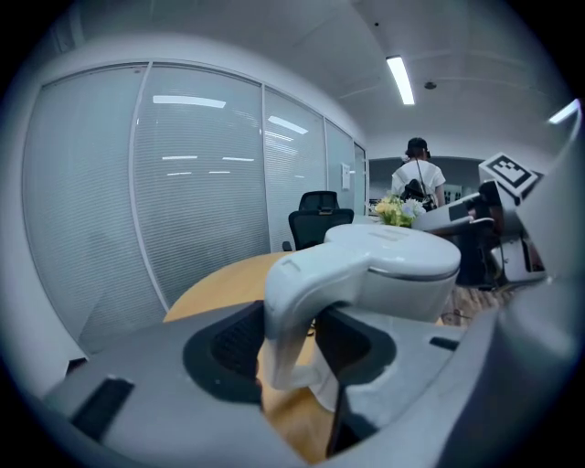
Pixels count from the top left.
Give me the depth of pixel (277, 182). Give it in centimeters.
I'd estimate 136 centimeters.
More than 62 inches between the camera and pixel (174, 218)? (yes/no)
No
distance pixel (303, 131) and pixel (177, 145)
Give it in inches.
I get 56 inches.
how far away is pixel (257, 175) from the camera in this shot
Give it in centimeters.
120 centimeters.
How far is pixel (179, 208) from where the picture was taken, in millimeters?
Estimated at 811 millimeters.
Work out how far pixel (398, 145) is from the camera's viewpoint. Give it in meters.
Somewhere near 2.52 meters.
